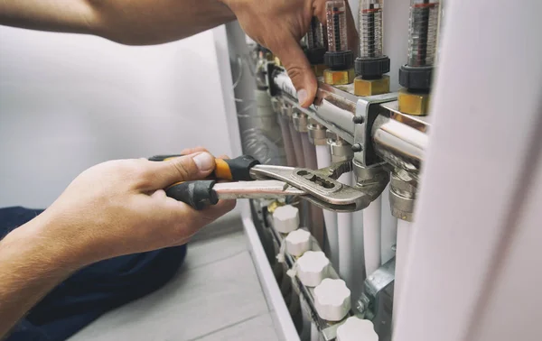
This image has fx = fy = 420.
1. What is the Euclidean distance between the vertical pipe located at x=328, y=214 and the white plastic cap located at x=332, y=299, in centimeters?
11.5
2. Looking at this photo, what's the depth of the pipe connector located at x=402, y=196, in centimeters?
30.6
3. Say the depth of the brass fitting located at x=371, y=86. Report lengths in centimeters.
34.0
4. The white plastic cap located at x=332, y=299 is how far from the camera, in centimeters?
42.0
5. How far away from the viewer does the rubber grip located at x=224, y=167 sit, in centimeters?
44.8
